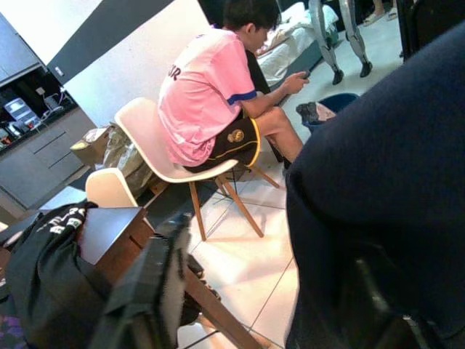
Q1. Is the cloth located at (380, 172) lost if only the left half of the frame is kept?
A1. yes

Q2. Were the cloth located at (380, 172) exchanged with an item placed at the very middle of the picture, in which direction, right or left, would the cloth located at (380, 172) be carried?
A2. left

